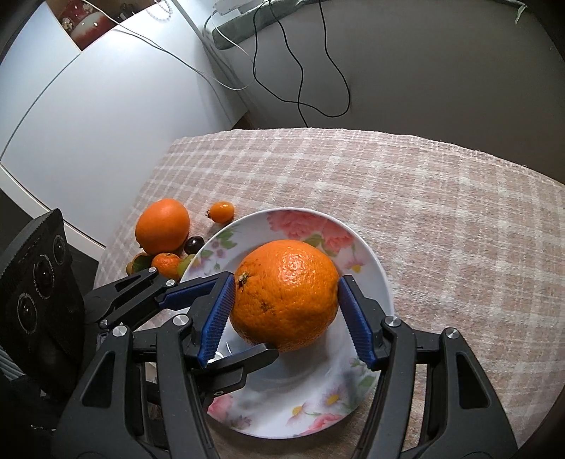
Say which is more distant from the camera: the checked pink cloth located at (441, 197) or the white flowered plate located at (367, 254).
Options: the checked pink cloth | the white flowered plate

the checked pink cloth

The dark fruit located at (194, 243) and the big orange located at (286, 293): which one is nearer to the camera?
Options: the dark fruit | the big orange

the big orange

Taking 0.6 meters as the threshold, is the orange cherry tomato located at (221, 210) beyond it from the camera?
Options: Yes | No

No

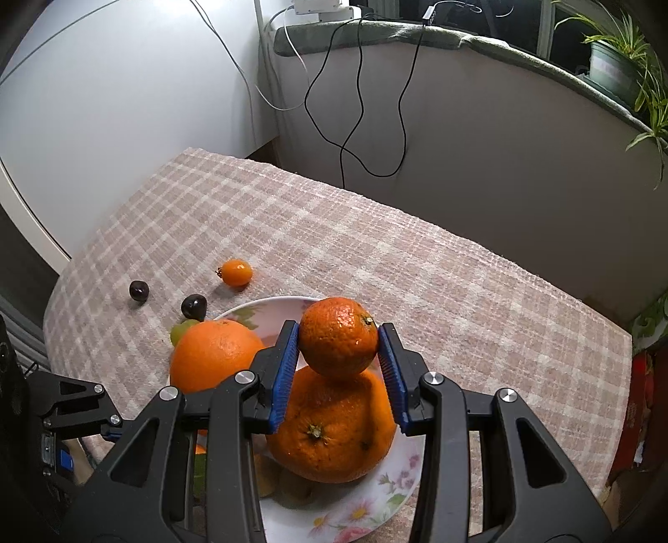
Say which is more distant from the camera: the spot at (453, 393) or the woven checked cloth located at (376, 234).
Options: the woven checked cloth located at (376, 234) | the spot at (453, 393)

the woven checked cloth located at (376, 234)

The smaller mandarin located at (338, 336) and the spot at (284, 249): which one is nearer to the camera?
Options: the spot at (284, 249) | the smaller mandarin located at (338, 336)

the smaller mandarin located at (338, 336)

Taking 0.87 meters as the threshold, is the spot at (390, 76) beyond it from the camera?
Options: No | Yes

No

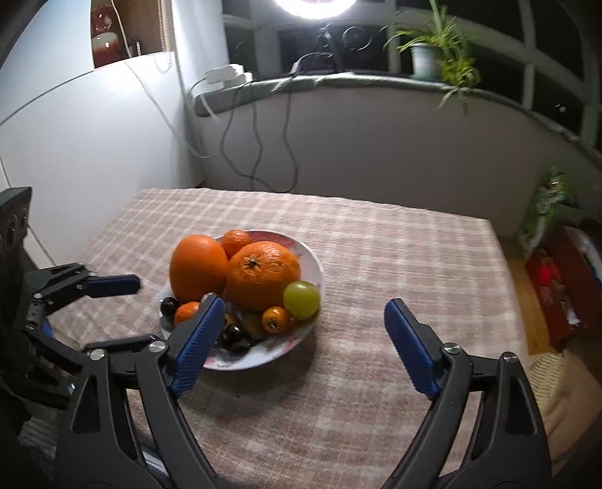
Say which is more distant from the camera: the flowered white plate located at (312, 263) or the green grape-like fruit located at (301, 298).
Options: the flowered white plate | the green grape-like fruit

the flowered white plate

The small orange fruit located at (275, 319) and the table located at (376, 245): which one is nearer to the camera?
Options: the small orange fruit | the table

the small orange fruit

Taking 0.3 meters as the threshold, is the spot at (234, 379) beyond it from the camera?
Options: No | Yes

No

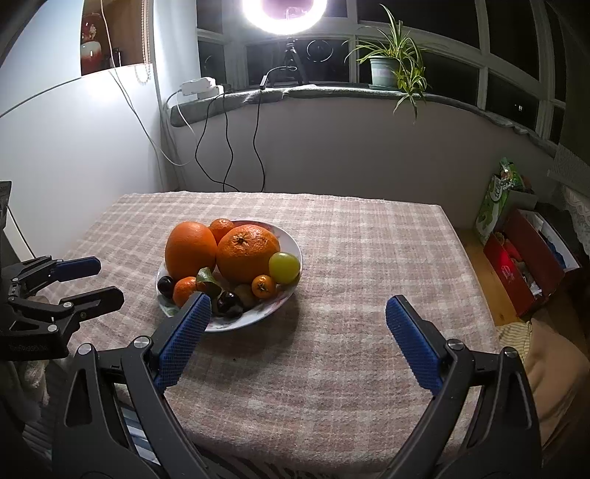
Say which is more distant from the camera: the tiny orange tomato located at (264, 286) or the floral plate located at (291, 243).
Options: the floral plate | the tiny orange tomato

the floral plate

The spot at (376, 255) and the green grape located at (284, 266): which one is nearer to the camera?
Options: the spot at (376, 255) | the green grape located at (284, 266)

the green grape located at (284, 266)

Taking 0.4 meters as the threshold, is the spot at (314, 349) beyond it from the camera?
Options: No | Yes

No

